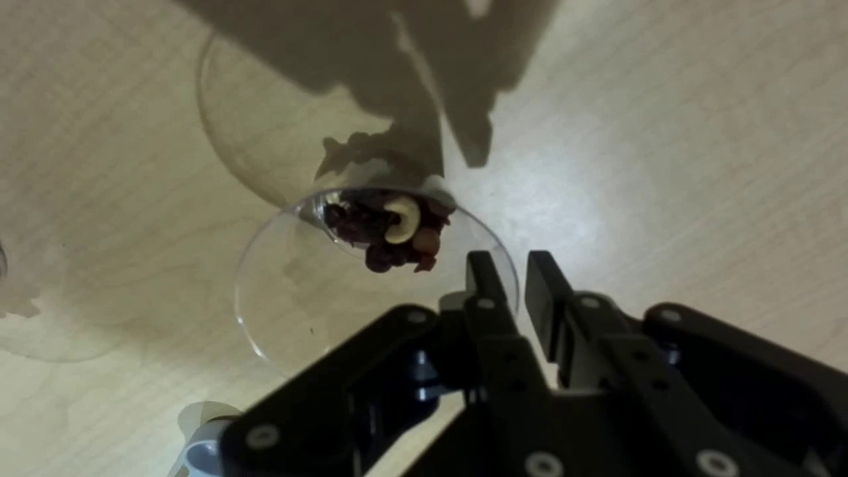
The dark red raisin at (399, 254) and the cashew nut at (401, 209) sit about 0.02 meters from each other.
